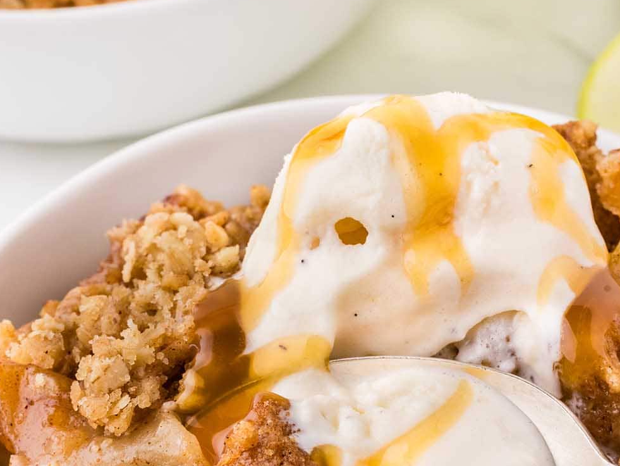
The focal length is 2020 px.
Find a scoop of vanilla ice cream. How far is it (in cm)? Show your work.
Position in the image: (426, 237)
Edge pixels: (249, 243), (597, 230)
Apparent span = √((597 − 249)² + (243 − 230)²) = 348 px
Physical span ≈ 5.3 cm
Distance = focal length × physical span / apparent span = 2020 × 5.3 / 348 = 30.8 cm
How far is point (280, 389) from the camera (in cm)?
30.1
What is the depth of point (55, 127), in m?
0.416
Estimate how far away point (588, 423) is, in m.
0.306
